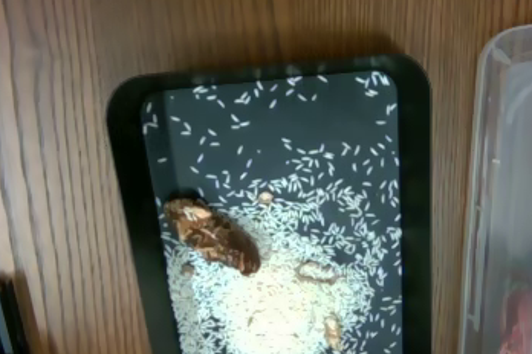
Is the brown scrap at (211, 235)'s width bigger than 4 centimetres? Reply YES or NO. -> NO
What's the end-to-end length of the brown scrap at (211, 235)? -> approx. 7.4 centimetres
